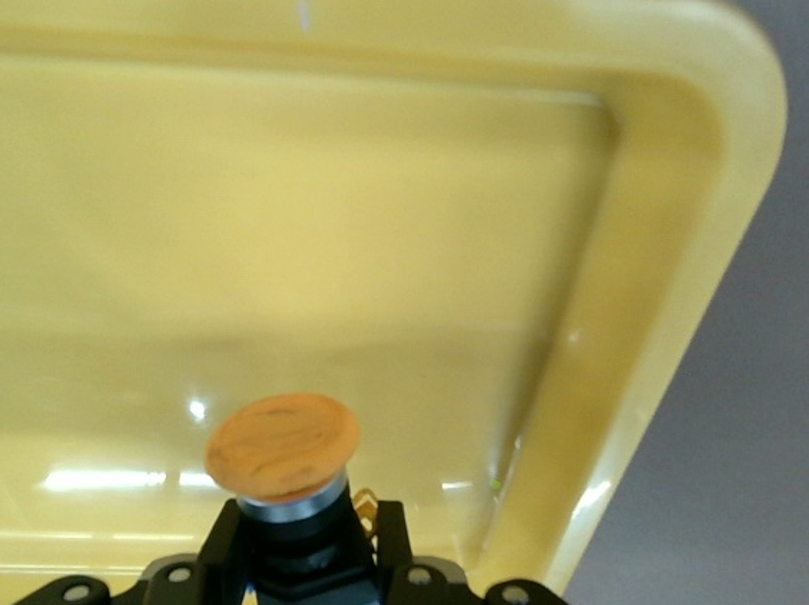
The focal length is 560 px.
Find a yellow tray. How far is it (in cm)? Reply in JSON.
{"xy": [251, 202], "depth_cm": 15.4}
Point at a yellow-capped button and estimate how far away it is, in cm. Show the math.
Location: (282, 448)
Edges: (207, 467), (358, 429)
Apparent span = sqrt((358 - 207)^2 + (467 - 429)^2) = 156 px
Real span: about 4.1 cm
Distance from the camera = focal length * real span / apparent span = 560 * 4.1 / 156 = 14.7 cm
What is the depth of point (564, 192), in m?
0.154
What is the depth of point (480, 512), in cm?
23.2
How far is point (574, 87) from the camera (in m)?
0.135
